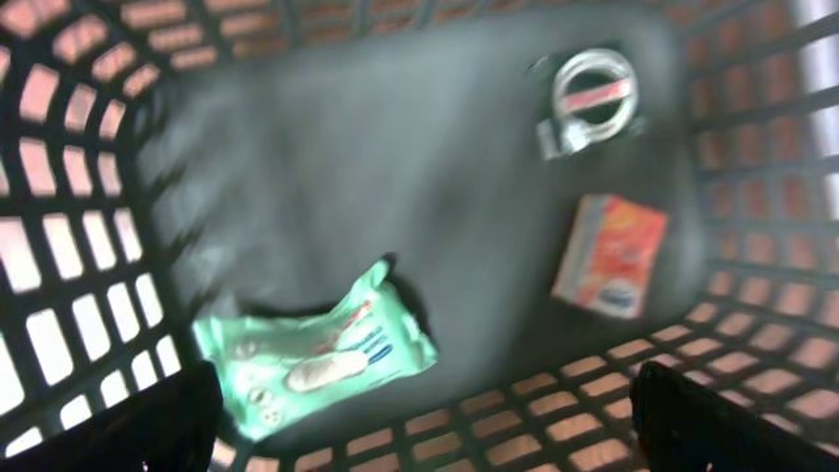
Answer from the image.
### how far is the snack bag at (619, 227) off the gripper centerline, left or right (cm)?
right 12.9 cm

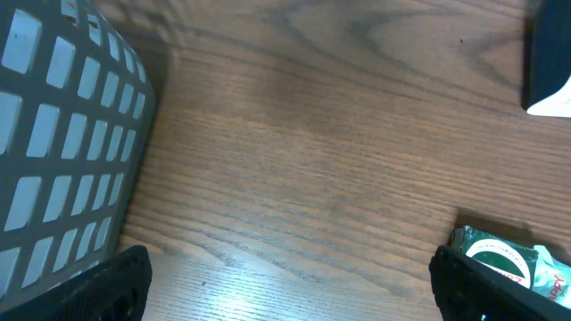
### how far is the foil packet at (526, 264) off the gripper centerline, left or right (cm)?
right 20.3 cm

